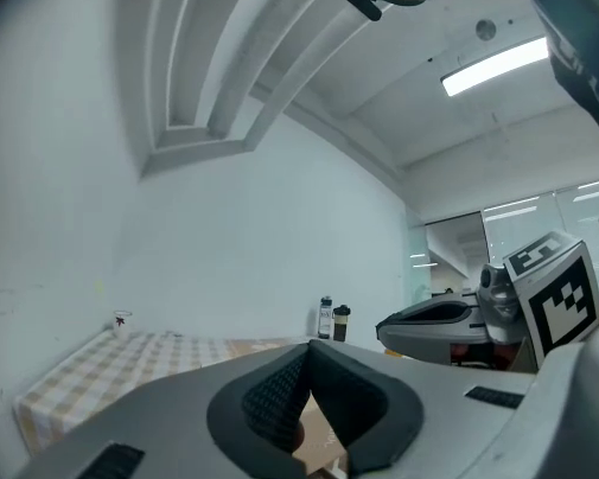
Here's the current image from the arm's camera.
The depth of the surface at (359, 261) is 5 feet.
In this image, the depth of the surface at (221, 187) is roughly 3 feet.
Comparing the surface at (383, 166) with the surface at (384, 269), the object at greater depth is the surface at (383, 166).
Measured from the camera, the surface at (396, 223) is 7 feet away.
